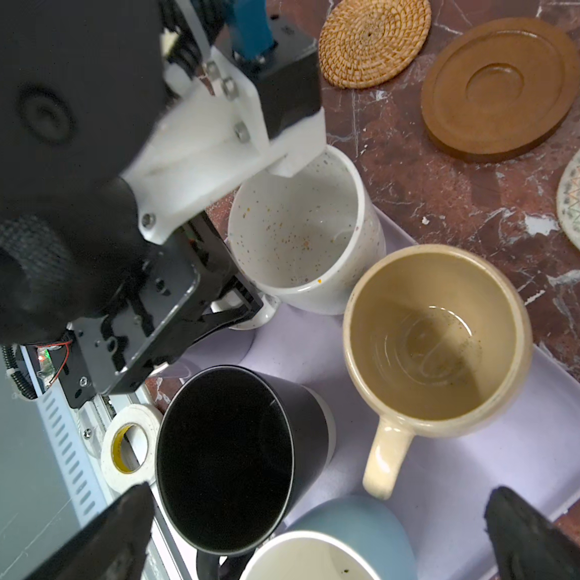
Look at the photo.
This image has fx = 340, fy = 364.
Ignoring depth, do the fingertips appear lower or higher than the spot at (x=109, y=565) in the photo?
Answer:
higher
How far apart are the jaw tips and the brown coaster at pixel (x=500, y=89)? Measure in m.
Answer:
0.30
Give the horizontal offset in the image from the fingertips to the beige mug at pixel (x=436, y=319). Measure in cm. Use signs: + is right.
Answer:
8
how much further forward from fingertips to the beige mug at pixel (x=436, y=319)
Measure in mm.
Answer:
148
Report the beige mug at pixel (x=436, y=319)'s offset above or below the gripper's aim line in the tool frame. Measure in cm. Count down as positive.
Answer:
3
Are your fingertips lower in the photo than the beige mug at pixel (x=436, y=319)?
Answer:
yes
